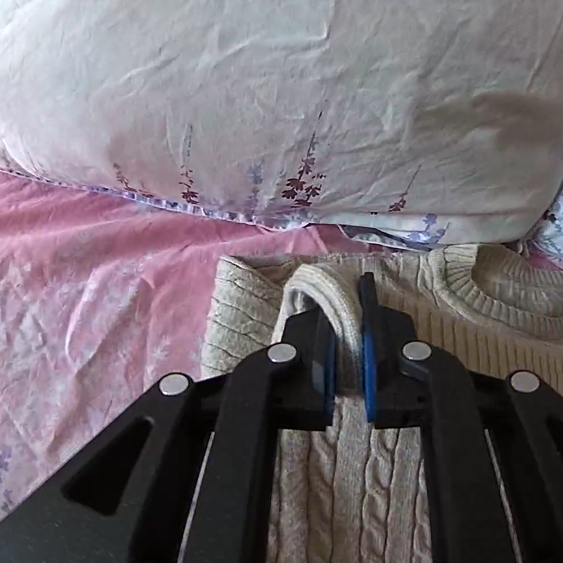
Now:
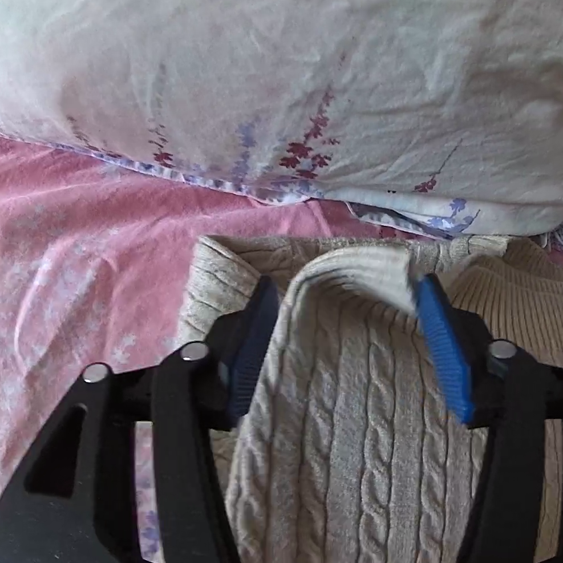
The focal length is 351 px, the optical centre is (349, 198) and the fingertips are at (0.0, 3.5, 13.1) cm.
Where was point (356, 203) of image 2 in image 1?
[346, 225]
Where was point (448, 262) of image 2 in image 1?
[428, 270]
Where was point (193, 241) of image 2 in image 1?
[215, 261]
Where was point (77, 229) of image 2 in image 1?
[118, 255]
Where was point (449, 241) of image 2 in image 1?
[428, 252]
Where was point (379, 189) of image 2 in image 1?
[363, 211]
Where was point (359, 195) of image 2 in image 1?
[347, 218]
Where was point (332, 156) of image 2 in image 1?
[321, 186]
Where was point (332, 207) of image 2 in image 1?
[327, 230]
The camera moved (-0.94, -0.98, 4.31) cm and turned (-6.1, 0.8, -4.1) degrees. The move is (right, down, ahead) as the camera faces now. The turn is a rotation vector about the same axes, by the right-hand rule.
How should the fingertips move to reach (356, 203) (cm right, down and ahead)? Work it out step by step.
In image 1: (346, 225)
Lens distortion: too large to triangulate
Estimated depth: about 19.8 cm
Right of the camera = (x - centre x) * depth / focal length = (356 - 349) * 19.8 / 351 = 0.4 cm
Down from the camera = (y - centre y) * depth / focal length = (203 - 198) * 19.8 / 351 = 0.3 cm
From the fingertips = (right, down, depth) - fingertips = (0.4, 0.3, 19.8) - (0.0, 3.5, 13.1) = (0.4, -3.2, 6.7) cm
Is that point where the fingertips would close? no
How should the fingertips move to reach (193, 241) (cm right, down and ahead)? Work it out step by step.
In image 1: (215, 261)
Lens distortion: too large to triangulate
Estimated depth: about 16.1 cm
Right of the camera: about -7.7 cm
Down from the camera: about 2.1 cm
From the fingertips = (right, down, depth) - fingertips = (-7.7, 2.1, 16.1) - (0.0, 3.5, 13.1) = (-7.7, -1.4, 3.0) cm
Is that point where the fingertips would close? no
